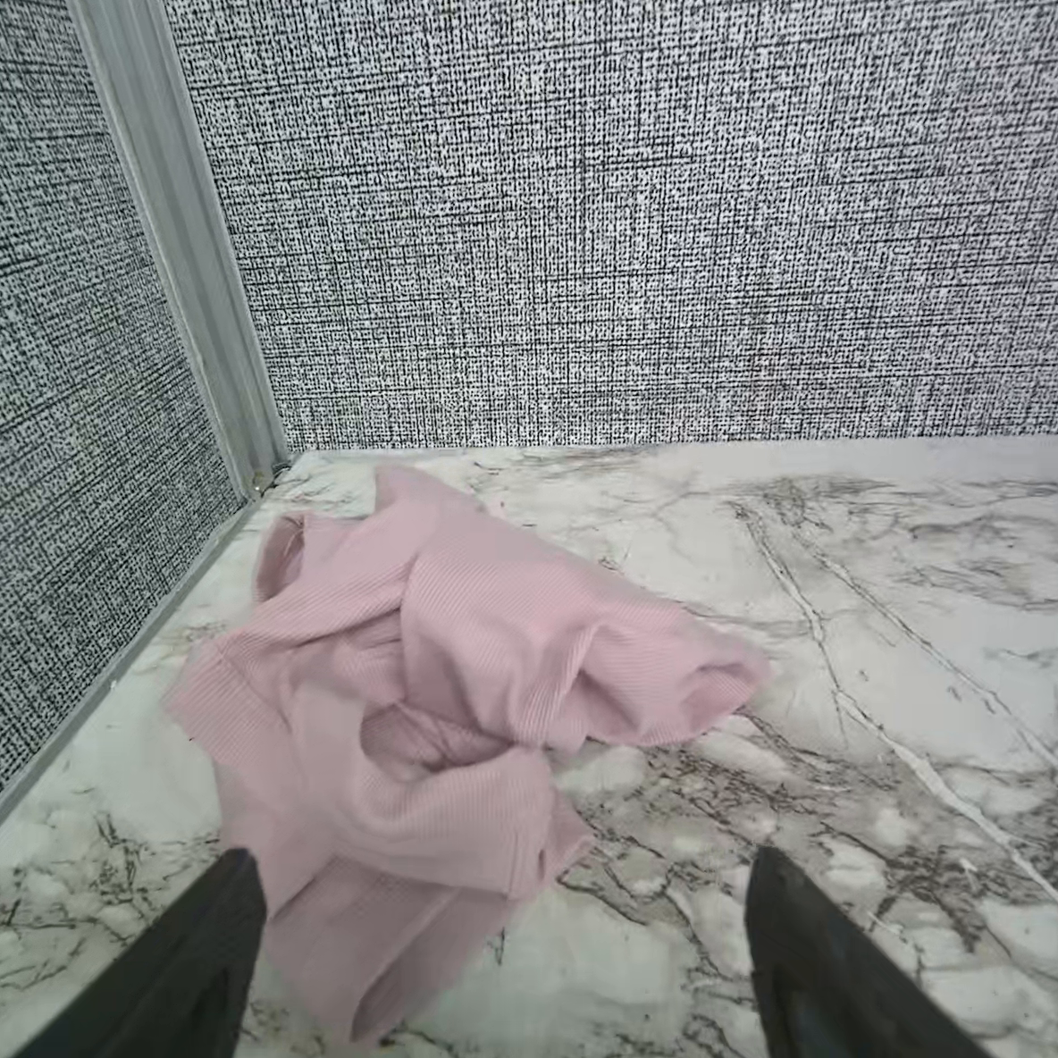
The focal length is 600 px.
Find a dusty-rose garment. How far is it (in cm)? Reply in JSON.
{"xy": [437, 650], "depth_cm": 22.1}
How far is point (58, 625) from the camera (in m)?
0.36
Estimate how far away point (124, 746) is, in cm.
27.3
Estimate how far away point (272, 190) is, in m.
0.44
